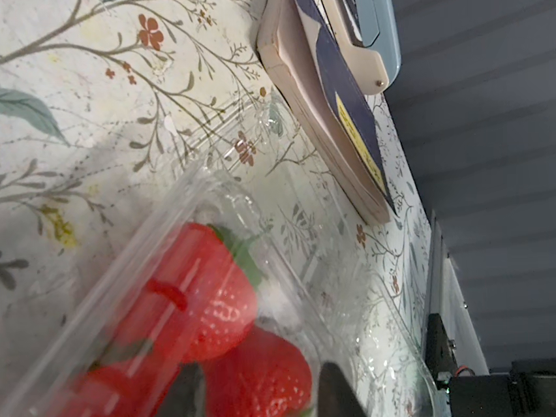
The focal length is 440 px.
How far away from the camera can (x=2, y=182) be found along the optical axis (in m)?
0.114

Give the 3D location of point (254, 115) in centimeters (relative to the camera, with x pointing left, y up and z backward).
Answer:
(1.4, 5.1, -24.5)

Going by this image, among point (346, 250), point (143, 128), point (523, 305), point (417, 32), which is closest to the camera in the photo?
point (143, 128)

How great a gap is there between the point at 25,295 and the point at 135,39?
0.100m

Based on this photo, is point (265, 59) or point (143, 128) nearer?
point (143, 128)

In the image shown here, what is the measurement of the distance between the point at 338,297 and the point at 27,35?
23.0 centimetres

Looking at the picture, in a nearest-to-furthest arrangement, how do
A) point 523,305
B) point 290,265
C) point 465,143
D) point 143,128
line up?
point 143,128 < point 290,265 < point 465,143 < point 523,305

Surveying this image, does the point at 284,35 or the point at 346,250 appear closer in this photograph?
the point at 284,35

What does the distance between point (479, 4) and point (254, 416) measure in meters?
0.572

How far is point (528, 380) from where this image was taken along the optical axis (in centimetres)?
36.7

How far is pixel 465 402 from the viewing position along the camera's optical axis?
398mm

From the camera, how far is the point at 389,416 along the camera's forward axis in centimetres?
33.1

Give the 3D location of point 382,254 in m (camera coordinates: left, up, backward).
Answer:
(-0.089, -0.034, -0.399)

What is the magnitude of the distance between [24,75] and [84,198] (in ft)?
0.129

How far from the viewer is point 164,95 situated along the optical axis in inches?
7.05

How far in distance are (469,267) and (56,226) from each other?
0.679m

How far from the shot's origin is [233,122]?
0.224 metres

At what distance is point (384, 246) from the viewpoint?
414 millimetres

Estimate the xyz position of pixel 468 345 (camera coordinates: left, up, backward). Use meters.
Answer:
(-0.256, -0.167, -0.648)

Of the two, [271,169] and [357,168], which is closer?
[271,169]

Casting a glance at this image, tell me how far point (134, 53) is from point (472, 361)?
626mm

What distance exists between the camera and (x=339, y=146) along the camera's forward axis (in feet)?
1.028

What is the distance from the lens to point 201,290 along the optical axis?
12.5 cm
